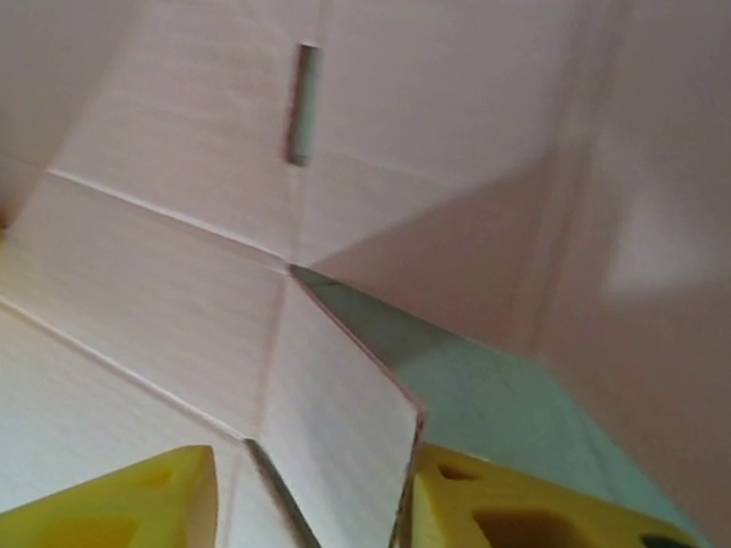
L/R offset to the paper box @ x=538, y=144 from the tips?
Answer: right: 1.3 in
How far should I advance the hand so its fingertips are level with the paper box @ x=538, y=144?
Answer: about 0.7 in
